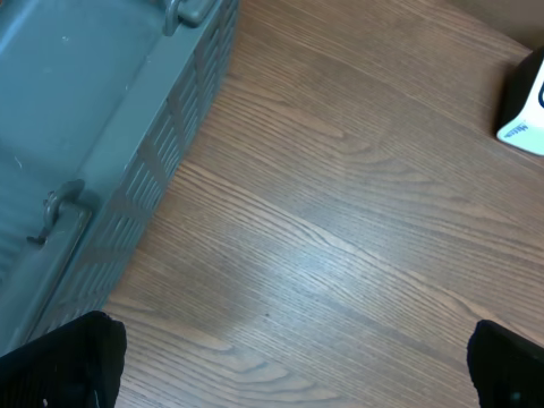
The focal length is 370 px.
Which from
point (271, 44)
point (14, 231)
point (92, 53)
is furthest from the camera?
point (271, 44)

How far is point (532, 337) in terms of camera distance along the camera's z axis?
44.0 cm

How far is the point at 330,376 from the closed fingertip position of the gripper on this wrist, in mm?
358

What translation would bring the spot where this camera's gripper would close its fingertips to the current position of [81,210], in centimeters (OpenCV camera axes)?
(-8.2, -3.2, 5.9)

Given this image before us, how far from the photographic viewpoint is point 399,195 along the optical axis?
0.451m

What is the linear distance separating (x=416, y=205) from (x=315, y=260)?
0.482ft

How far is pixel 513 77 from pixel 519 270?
0.259m

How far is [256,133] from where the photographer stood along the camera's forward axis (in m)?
0.445

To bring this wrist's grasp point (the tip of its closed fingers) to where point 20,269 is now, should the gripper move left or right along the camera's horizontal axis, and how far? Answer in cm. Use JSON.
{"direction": "left", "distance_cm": 10.0}

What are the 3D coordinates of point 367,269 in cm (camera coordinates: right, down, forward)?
(11.4, 7.8, 43.2)

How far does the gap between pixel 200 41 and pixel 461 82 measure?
0.412 meters

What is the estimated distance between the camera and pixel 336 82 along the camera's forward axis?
46.7 cm

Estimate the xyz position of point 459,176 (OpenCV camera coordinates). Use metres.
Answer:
(0.245, -0.036, 0.465)

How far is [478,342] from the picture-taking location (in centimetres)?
8.9

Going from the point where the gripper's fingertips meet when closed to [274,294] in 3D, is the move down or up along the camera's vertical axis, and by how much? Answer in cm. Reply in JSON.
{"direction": "down", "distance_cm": 6.8}

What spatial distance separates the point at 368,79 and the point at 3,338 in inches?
17.83

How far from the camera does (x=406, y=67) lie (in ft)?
1.580

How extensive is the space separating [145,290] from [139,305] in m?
0.016

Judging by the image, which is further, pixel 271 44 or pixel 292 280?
pixel 271 44

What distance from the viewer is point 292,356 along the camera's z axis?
0.408m

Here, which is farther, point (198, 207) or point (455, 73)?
point (455, 73)

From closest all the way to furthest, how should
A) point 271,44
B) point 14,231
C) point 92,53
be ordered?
point 14,231, point 92,53, point 271,44

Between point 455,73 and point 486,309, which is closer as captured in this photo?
point 486,309

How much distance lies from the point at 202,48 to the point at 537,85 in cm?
40.8

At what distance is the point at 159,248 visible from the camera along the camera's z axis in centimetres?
41.2

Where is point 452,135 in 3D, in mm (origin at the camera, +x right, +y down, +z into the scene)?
(240, -91, 473)

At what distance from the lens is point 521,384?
0.072 m
